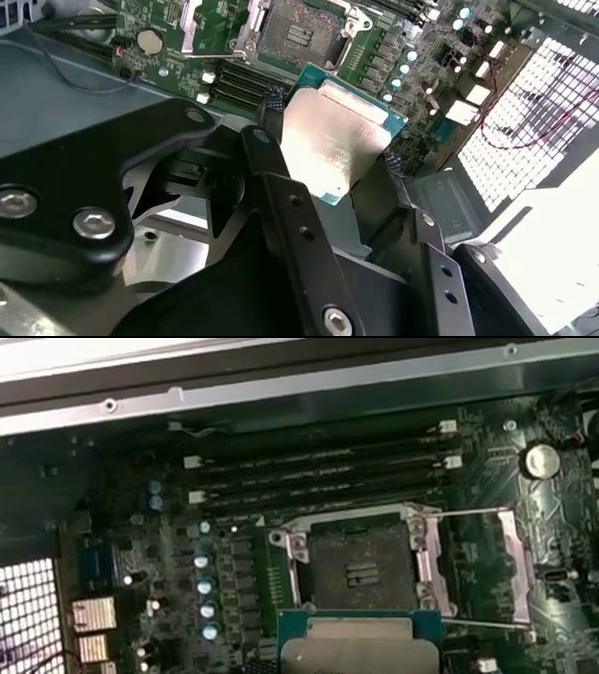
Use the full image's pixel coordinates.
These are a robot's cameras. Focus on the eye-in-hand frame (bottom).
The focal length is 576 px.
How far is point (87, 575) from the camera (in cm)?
32.9
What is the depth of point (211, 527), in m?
0.339
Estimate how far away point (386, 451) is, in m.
0.338
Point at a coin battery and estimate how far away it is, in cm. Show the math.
Location: (540, 459)
Opposite edges: (521, 462), (560, 462)
Size in the image = 560 - 521 = 39 px
Physical size ≈ 2.3 cm
Distance from the camera = focal length · physical size / size in the image = 576 · 2.3 / 39 = 34.0 cm
